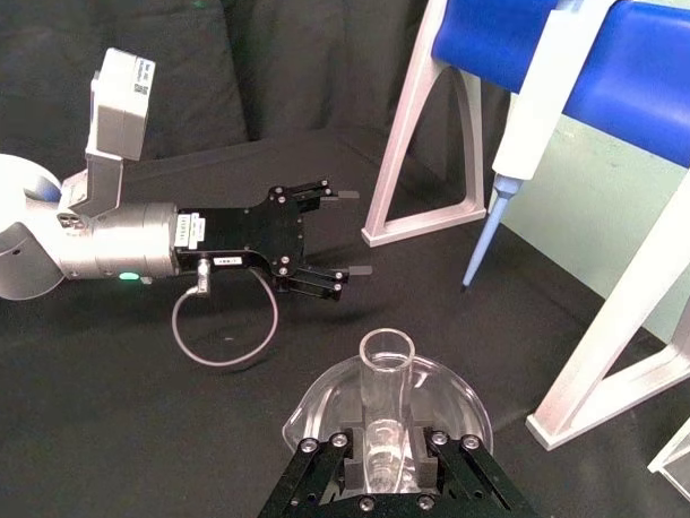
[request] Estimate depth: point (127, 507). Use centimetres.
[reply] roughly 29.6 cm
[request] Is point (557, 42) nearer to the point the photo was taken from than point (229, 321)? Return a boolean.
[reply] true
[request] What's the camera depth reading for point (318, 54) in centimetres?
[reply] roughly 72.4 cm
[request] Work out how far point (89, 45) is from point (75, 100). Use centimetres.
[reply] roughly 7.8 cm
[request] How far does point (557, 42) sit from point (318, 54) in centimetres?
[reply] roughly 53.1 cm
